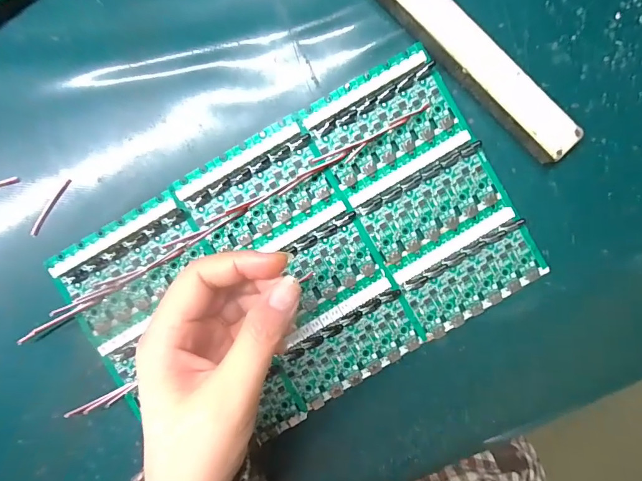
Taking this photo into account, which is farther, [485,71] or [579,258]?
[579,258]

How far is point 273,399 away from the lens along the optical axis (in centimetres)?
27.7

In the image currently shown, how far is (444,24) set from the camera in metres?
0.25

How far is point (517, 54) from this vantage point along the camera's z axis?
0.27m

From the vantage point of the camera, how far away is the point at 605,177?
281 millimetres

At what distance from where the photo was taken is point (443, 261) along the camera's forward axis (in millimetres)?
274

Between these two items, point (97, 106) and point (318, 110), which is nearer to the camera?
point (318, 110)

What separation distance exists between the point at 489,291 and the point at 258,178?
18.5cm

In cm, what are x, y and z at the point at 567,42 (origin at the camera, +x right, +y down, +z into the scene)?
(17.8, -14.3, 27.3)

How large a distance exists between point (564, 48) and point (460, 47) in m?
0.09

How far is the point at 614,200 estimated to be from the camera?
0.925ft

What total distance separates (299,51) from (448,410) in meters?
0.28

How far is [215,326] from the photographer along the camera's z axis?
0.21 metres

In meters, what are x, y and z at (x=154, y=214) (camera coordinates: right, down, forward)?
(-0.115, -0.018, 0.262)

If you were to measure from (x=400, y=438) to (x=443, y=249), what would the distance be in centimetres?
14.3

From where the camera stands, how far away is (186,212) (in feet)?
0.87

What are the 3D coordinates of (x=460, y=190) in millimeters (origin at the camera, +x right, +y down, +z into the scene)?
(101, -37, 275)

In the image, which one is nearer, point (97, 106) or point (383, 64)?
point (383, 64)

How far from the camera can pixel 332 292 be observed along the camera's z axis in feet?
0.90

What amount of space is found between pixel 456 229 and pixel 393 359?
0.342ft

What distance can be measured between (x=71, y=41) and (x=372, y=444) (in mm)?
355
